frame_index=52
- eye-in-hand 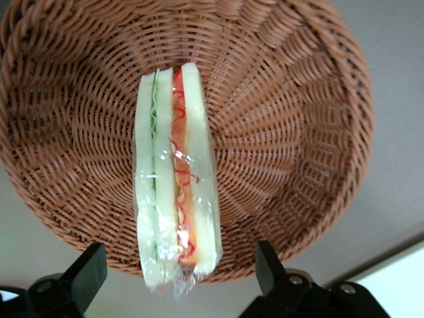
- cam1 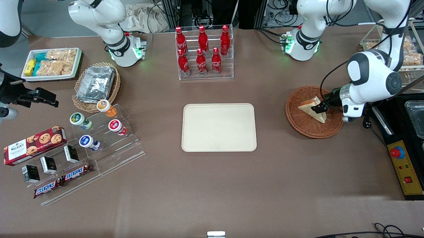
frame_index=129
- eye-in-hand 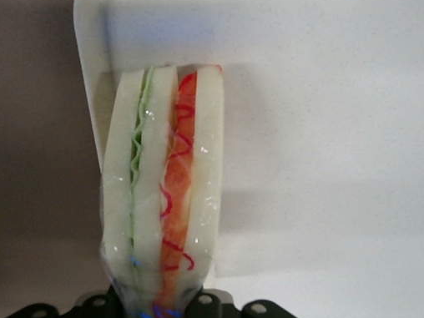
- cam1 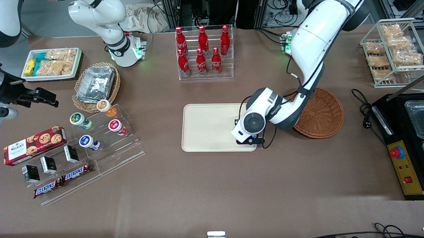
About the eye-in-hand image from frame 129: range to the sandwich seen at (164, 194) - 5.0 inches
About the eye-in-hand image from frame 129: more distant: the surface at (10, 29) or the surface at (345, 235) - the surface at (345, 235)
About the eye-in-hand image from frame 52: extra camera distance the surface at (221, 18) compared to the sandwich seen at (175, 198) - 1.0 inches
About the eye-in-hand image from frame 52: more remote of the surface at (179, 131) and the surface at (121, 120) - the surface at (121, 120)
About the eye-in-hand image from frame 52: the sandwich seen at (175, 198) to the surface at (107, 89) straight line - 4.6 inches
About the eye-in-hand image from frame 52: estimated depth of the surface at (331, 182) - 8.7 inches
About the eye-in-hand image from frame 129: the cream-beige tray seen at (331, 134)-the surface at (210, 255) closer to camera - the surface at (210, 255)
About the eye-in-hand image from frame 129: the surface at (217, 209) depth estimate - 5.1 inches
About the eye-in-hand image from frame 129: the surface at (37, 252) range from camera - 9.1 inches
